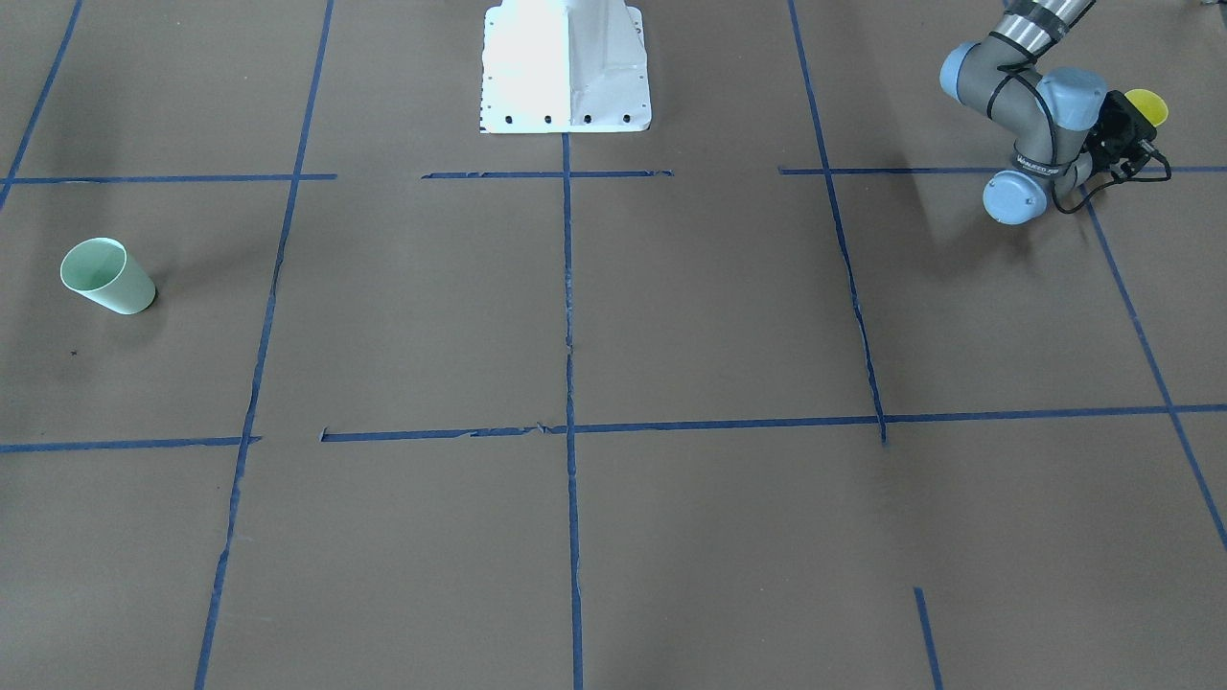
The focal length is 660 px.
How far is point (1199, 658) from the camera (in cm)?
75.4
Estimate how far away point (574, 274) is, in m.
0.922
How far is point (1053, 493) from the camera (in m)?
0.829
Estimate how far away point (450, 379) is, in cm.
85.2
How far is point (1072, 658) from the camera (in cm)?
75.1
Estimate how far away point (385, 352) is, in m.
0.870
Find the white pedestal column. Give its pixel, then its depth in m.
(551, 67), 1.001 m
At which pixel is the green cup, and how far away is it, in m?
(102, 269), 0.852 m
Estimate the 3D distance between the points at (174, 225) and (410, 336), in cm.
38.2
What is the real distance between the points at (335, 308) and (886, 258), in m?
0.777
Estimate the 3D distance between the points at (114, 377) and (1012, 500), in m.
1.137
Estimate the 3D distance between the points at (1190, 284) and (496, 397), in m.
1.011
